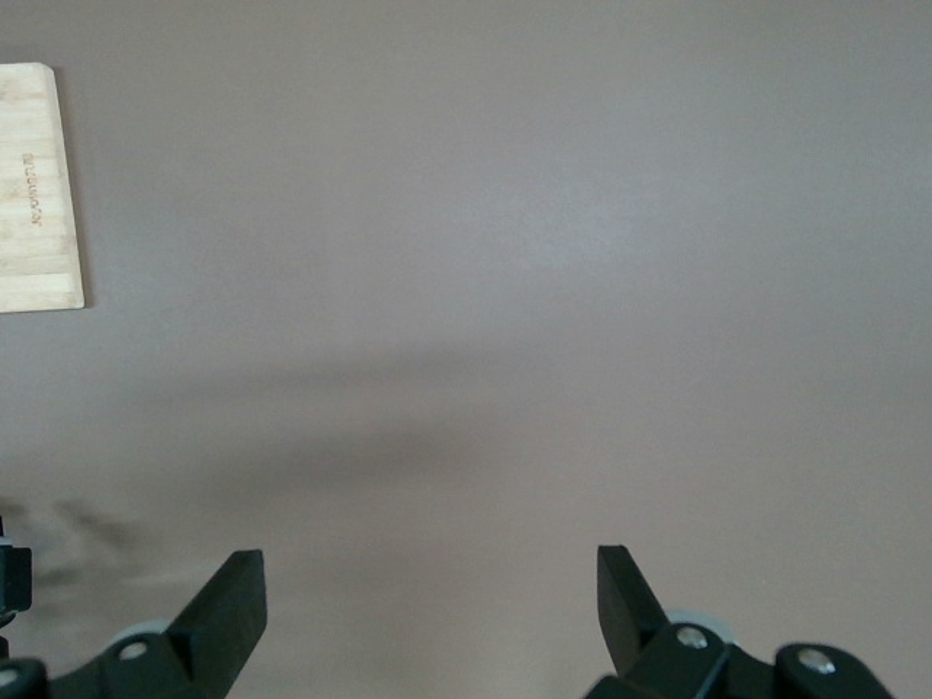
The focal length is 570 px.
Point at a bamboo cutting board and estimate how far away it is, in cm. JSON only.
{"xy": [40, 270], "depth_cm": 56.6}
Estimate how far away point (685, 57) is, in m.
0.542
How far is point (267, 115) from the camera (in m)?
0.557
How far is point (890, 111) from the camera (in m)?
0.544
